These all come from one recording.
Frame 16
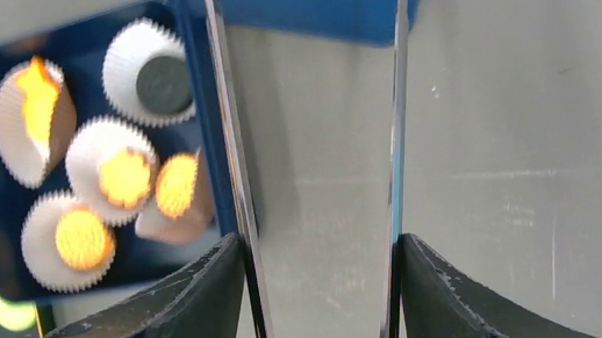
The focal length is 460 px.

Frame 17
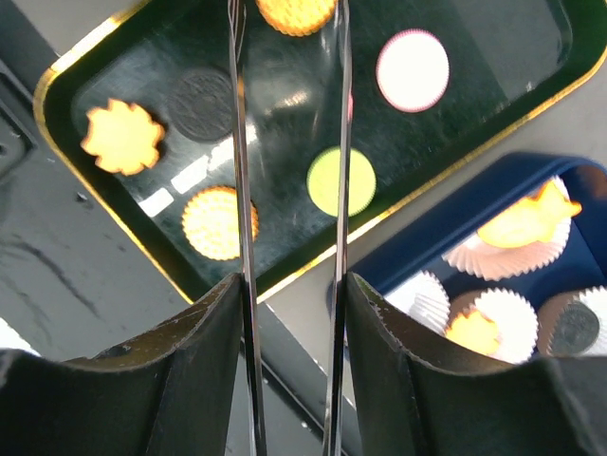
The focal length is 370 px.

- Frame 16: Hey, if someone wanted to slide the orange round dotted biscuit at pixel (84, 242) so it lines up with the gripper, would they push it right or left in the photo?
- right
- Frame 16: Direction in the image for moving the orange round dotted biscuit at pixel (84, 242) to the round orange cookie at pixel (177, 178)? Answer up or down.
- up
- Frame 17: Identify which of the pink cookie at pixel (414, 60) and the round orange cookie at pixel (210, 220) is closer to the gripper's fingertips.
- the round orange cookie
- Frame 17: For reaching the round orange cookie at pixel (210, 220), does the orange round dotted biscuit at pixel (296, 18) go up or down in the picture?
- down
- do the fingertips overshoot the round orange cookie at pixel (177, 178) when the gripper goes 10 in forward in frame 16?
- yep
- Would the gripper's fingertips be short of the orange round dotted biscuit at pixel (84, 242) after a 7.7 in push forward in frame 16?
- nope
